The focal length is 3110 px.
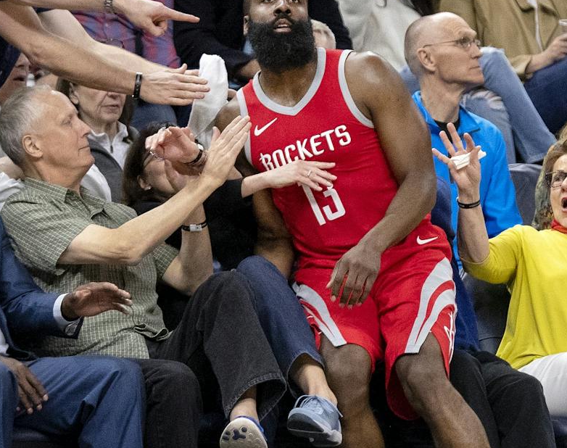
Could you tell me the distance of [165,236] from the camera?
367 inches

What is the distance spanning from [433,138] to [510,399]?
2.13 meters

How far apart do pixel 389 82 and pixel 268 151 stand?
1.46 feet

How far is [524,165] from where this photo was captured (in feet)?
40.5

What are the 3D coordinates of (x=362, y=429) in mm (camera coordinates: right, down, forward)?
(227, 587, 8899)

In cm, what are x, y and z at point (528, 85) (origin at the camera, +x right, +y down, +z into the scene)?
(113, -64, 1436)

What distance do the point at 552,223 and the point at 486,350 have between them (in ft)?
1.61

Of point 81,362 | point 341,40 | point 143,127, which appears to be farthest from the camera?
point 341,40

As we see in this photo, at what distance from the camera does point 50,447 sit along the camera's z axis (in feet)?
29.5

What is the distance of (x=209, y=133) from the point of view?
1084cm

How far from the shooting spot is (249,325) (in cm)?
888

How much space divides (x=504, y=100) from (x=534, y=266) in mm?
3356

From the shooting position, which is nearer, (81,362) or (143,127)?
(81,362)

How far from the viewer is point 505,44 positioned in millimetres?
14679

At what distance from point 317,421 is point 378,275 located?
50.7 inches

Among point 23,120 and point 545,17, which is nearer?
point 23,120

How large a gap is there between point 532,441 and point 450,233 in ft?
3.85

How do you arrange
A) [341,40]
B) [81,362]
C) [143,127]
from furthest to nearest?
[341,40], [143,127], [81,362]

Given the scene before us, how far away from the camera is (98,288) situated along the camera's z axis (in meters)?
8.90

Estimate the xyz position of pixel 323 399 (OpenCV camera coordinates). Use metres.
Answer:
(0.11, 0.48, 8.56)

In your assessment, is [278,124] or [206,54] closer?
[278,124]

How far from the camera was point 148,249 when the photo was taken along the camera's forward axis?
367 inches

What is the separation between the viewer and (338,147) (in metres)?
9.62
